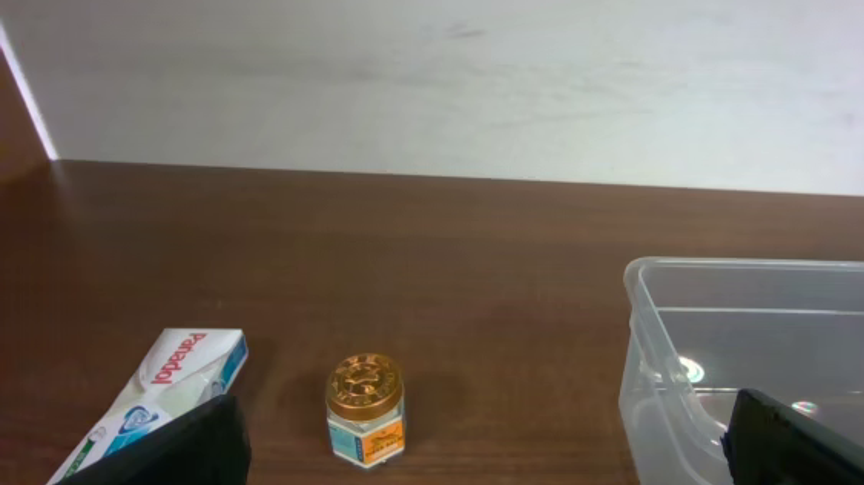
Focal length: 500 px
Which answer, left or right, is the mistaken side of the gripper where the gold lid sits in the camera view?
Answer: Right
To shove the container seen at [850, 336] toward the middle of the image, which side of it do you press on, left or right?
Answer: Right
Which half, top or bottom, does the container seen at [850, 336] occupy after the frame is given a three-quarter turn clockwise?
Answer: Top
